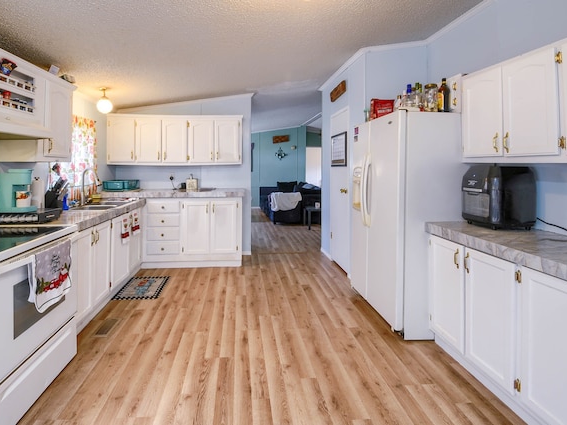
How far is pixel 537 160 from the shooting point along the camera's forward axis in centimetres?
207

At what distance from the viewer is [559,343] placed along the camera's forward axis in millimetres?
1597

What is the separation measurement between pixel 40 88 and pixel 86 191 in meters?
1.90

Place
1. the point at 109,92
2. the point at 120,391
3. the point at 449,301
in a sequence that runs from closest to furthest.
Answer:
the point at 120,391
the point at 449,301
the point at 109,92

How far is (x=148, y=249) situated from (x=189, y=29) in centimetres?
286

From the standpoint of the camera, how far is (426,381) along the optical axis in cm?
227

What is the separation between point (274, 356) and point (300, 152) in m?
10.0

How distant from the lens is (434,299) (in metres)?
2.68

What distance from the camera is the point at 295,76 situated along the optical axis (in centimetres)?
484

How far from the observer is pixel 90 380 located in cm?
221

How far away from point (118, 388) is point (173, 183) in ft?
12.4

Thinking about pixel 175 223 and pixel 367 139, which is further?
pixel 175 223

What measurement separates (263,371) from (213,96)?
4203 mm

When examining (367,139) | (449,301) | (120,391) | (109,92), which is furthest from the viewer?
(109,92)

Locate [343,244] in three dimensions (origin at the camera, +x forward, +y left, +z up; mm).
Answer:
(4820, -765, -408)

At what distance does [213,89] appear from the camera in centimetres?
499

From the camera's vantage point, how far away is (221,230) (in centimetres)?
483

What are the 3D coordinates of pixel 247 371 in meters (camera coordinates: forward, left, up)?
(2.35, 0.23, -0.99)

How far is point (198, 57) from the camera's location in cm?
359

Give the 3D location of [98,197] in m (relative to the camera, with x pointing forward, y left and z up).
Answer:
(4.29, 2.13, 0.17)

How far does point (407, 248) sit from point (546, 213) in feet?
2.84

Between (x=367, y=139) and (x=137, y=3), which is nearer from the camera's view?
(x=137, y=3)

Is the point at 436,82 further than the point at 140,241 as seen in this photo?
No
